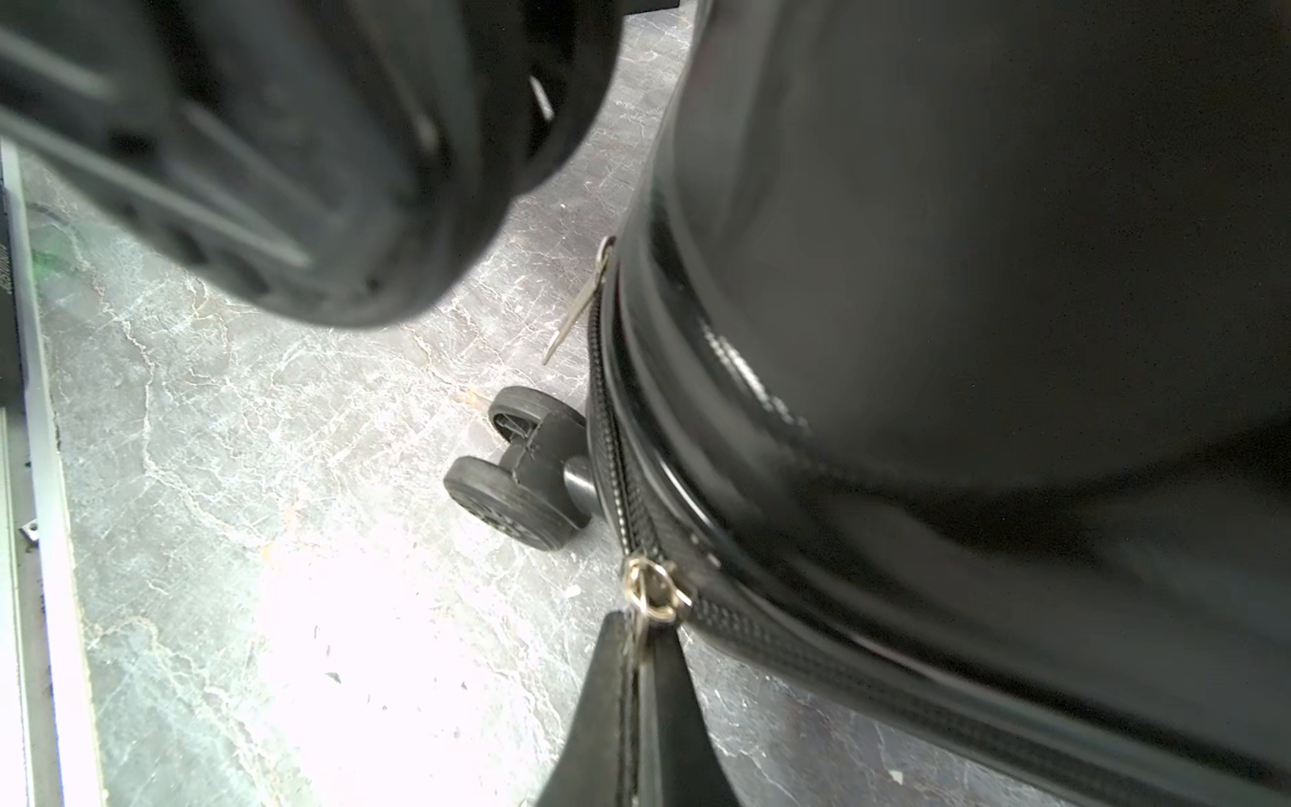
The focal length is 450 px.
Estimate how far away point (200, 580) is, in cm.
18.9
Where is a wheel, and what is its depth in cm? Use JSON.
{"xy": [481, 485], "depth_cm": 17.5}
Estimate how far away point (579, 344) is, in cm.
25.2
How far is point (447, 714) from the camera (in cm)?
16.8
